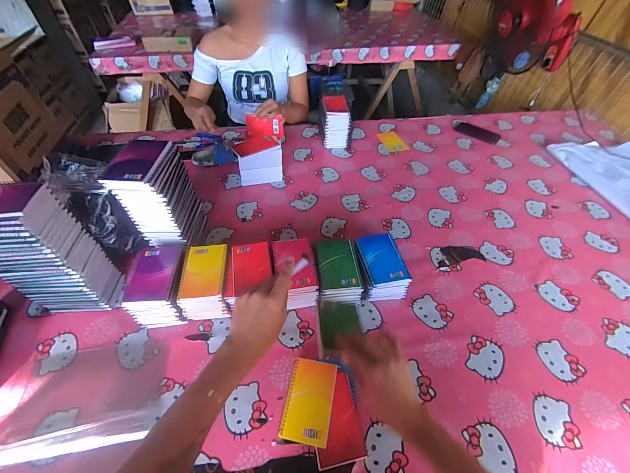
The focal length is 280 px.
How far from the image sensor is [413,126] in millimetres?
1206

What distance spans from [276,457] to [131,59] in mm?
2264

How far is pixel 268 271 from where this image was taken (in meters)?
0.608

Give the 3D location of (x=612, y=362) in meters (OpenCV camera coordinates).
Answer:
(0.626, 0.266, 0.599)

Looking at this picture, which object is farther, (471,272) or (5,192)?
(471,272)

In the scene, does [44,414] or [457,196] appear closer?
[44,414]

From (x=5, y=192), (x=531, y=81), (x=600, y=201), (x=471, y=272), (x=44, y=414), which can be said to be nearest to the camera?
(x=5, y=192)

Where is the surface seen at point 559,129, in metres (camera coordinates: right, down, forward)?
(1.048, -0.458, 1.220)

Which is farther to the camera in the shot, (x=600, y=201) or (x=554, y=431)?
(x=600, y=201)

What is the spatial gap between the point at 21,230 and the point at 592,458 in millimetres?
1028

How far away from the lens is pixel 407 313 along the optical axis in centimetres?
65.1

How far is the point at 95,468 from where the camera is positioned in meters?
0.470

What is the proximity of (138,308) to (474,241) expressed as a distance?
84.6cm

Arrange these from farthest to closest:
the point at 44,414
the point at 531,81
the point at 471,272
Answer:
1. the point at 531,81
2. the point at 471,272
3. the point at 44,414

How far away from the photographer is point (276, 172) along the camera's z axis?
3.030 ft

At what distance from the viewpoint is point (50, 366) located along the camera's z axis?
1.841ft

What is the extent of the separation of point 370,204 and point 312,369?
524mm

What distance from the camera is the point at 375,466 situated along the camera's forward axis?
1.548ft

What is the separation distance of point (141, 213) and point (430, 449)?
0.645 m

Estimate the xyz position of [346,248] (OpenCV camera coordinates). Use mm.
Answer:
(73, 28, 663)

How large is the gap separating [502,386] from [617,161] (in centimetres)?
106.8

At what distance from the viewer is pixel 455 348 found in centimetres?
60.2

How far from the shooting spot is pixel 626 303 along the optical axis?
0.695 metres
